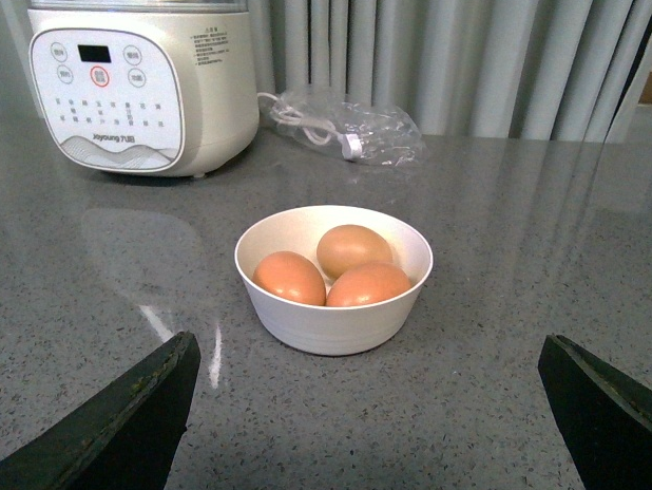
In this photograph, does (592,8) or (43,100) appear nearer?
(43,100)

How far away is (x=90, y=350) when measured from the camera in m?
0.242

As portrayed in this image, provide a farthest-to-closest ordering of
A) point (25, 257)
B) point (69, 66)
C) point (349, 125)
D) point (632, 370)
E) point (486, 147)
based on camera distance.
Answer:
point (486, 147)
point (349, 125)
point (69, 66)
point (25, 257)
point (632, 370)

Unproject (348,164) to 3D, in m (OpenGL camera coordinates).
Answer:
(0.029, 0.101, -0.529)

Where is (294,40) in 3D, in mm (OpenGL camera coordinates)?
(-44, 292, -601)

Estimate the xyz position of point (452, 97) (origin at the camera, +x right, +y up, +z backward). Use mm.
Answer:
(192, 224, -641)

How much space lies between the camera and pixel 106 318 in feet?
0.874

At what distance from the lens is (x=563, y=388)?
0.294ft

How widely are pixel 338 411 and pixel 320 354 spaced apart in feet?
0.131

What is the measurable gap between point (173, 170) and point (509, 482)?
39.2cm

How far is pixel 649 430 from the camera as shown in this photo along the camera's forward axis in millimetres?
68

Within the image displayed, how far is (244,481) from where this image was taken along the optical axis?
177 millimetres

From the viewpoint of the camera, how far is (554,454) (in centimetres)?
18.9

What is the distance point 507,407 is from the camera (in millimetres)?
211

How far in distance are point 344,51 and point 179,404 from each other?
605 millimetres

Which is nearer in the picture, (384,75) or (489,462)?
(489,462)

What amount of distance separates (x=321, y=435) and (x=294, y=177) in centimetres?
33.5

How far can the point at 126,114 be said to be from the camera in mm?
400

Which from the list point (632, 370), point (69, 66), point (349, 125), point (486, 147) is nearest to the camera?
point (632, 370)

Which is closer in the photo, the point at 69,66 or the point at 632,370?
the point at 632,370

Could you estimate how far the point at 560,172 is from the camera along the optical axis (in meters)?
0.516

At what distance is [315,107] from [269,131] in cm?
9.0
